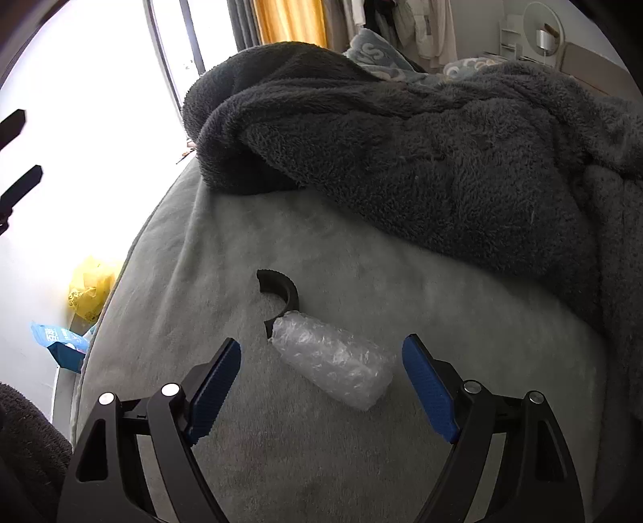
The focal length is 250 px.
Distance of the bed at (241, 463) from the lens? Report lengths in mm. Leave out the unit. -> 97
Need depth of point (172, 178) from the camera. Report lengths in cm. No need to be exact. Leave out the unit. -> 145
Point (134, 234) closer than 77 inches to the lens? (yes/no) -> Yes
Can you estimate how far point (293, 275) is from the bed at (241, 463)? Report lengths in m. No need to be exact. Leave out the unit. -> 0.13
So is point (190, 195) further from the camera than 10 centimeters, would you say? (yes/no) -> Yes
